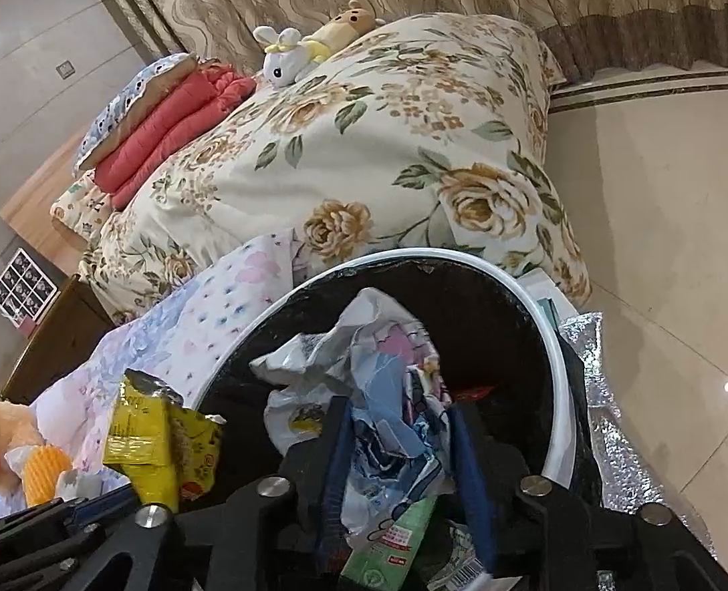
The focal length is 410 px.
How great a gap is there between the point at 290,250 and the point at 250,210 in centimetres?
41.9

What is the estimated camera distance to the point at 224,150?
85.4cm

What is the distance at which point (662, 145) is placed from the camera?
2.874ft

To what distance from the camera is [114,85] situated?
1692 mm

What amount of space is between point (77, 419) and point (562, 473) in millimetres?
488

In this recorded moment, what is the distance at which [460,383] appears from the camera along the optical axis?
0.863 ft

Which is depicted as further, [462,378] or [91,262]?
[91,262]

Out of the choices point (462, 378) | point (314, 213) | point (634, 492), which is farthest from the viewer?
point (314, 213)

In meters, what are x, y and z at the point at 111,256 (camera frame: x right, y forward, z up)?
(-0.842, 1.185, 0.131)

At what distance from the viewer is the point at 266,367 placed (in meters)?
0.14

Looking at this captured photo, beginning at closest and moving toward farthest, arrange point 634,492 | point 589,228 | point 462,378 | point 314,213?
point 462,378
point 634,492
point 314,213
point 589,228

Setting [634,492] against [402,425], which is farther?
[634,492]

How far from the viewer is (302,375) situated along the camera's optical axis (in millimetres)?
130

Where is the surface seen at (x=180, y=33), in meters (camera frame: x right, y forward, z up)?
(-0.962, 1.636, 1.327)

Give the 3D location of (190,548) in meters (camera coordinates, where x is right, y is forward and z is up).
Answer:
(-0.035, 0.064, -0.049)

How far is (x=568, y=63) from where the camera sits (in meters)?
1.26

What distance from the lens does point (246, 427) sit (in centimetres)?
23.8

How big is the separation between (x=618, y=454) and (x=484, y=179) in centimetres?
39.8

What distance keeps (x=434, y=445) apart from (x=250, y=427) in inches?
6.35

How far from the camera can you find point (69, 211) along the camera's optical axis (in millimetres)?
1314

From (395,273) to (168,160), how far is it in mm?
1149

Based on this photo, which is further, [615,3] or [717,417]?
[615,3]

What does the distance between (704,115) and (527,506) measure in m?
1.42
